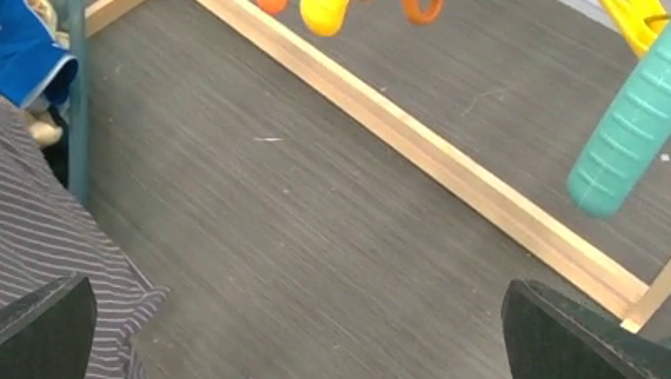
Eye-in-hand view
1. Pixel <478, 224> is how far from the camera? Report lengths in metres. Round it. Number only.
0.62
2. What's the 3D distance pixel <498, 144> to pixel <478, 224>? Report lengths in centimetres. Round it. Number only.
9
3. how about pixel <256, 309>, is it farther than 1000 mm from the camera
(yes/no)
no
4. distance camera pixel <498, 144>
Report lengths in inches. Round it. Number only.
26
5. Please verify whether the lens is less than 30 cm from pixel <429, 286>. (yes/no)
no
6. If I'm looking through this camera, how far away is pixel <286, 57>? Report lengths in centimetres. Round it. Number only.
72
